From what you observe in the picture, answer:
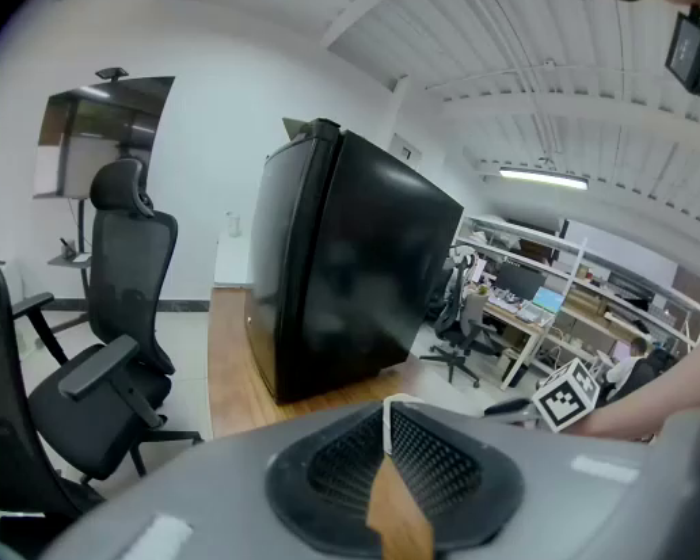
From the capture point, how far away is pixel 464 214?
10.170 ft

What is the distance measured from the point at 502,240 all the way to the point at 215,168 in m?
4.501

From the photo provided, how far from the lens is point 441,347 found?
2186mm

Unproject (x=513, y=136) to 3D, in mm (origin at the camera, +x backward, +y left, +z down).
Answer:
(-1905, -2004, -1968)

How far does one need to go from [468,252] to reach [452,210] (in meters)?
1.322

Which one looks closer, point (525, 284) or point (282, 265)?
point (282, 265)

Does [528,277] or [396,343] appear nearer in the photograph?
[396,343]

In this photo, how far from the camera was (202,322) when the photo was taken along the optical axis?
163.3 centimetres

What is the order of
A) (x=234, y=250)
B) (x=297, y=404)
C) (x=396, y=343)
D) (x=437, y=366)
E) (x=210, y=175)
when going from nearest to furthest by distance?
1. (x=297, y=404)
2. (x=396, y=343)
3. (x=234, y=250)
4. (x=210, y=175)
5. (x=437, y=366)

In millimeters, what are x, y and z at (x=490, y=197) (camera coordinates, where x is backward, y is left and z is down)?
(-3435, -2727, -1751)

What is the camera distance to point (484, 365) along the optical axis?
1971mm

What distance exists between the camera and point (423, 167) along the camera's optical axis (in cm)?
223.0

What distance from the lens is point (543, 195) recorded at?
8.608ft

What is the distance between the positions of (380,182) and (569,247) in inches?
123.04

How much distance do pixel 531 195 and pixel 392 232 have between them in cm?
430.8

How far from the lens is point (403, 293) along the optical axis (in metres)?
0.426

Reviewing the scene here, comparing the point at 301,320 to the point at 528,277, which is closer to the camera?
the point at 301,320

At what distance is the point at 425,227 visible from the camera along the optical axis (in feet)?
1.263

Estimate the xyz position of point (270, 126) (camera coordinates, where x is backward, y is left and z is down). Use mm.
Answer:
(-1552, 704, -1305)

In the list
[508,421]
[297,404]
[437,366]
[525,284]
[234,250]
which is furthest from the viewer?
[525,284]

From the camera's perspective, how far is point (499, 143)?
2212 millimetres

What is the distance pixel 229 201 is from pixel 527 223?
5295 millimetres

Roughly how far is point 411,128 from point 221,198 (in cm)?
200.5
